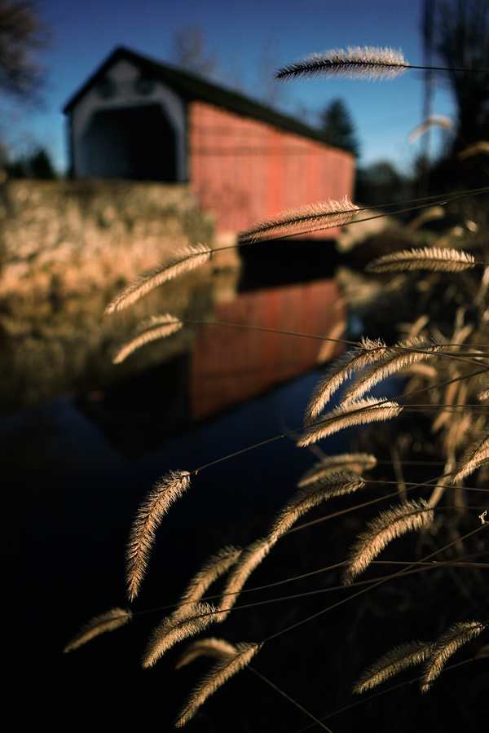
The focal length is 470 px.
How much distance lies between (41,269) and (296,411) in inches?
173

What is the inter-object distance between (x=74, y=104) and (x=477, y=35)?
9.60 meters

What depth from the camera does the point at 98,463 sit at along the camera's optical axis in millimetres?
2332

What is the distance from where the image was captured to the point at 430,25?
32.1 feet

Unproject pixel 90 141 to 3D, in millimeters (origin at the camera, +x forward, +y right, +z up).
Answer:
(12469, -4033, 5916)

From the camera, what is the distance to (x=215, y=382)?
11.8ft

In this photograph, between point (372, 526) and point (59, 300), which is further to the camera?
point (59, 300)

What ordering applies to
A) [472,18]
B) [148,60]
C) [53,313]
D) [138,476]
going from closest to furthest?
[138,476] < [53,313] < [472,18] < [148,60]

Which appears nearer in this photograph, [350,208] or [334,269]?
[350,208]

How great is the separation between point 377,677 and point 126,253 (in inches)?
297

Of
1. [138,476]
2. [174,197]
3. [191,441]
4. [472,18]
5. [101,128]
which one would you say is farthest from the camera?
[101,128]

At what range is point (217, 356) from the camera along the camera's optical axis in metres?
4.32

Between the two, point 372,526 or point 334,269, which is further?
point 334,269

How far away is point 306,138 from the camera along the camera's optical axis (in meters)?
14.0

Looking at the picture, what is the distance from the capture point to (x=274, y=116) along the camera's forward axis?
14.4 metres

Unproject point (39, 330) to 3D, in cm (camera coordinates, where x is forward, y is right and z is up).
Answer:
(480, -207, 37)

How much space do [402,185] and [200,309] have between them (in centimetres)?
1253

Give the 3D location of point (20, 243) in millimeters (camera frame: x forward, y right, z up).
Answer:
(5676, -2673, 1466)

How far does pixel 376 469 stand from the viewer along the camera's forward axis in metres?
2.02

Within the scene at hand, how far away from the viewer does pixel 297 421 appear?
9.57 feet

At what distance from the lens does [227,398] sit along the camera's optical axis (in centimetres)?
326

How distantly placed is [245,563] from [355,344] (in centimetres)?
37

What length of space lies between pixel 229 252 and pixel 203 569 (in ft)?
31.6
